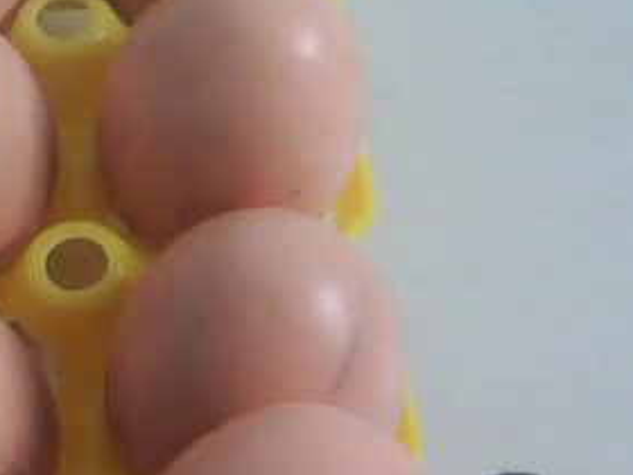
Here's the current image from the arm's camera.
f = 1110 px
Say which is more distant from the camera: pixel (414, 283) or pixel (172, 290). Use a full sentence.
Of pixel (414, 283) and pixel (172, 290), the more remote from the camera is pixel (414, 283).

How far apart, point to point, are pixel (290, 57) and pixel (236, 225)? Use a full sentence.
Pixel (236, 225) lies at a distance from pixel (290, 57) of about 2.9 centimeters.

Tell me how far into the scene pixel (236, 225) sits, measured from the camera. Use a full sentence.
The estimated depth of pixel (236, 225) from the camera is 14.8 centimeters.

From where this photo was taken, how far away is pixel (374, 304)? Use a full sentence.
In camera coordinates, pixel (374, 304) has a depth of 15.1 centimeters.

